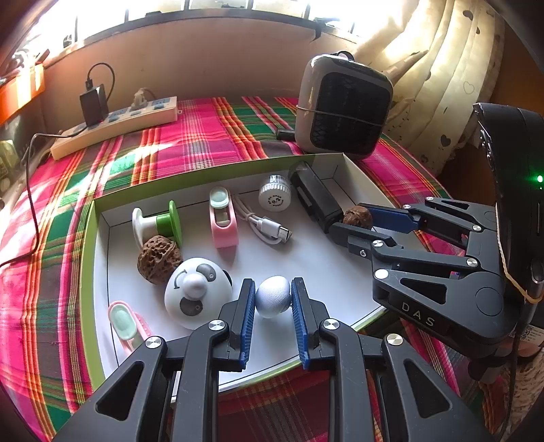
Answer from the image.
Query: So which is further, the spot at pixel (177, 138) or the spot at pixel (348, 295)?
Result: The spot at pixel (177, 138) sits farther back.
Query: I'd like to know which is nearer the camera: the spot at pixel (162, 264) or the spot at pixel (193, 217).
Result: Should be the spot at pixel (162, 264).
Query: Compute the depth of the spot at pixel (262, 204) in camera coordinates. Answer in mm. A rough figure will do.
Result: 173mm or so.
